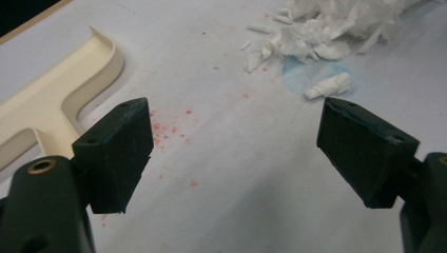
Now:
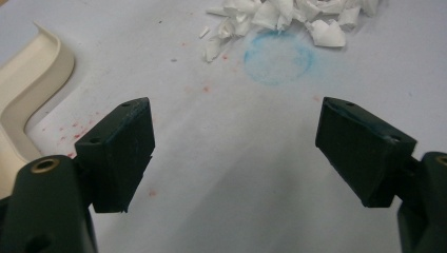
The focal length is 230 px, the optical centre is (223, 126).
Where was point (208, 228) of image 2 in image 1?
[246, 218]
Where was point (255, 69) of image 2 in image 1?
[293, 81]
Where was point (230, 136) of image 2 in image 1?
[268, 139]
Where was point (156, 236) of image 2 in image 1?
[197, 222]
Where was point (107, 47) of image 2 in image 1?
[153, 52]
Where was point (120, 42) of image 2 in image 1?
[166, 49]
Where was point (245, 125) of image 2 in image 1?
[282, 131]
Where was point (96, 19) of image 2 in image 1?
[144, 27]
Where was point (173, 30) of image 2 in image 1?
[216, 41]
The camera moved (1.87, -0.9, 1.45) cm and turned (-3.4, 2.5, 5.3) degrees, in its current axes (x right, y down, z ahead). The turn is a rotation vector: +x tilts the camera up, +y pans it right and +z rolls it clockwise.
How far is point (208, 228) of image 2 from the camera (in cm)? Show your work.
Same point in image 1: (246, 218)
Lens distortion: small
With the camera's turn undone = (246, 218) rotated by (3.4, -2.5, -5.3) degrees = (243, 200)
Disparity in x = 243 - 208 = 35 px
Pixels from centre = 243 - 223 = 20 px
Depth = (focal length · move right - pixels from centre · move ahead) / disparity = (230 · 1.87 - 20 · 1.45) / 35 = (430.1 - 29) / 35 = 401.1 / 35 = 11.5 cm
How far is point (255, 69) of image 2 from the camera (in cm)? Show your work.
Same point in image 1: (293, 81)
Lens distortion: small
With the camera's turn undone = (293, 81) rotated by (3.4, -2.5, -5.3) degrees = (278, 61)
Disparity in x = 278 - 255 = 23 px
Pixels from centre = 278 - 223 = 55 px
Depth = (focal length · move right - pixels from centre · move ahead) / disparity = (230 · 1.87 - 55 · 1.45) / 23 = (430.1 - 79.75) / 23 = 350.35 / 23 = 15.2 cm
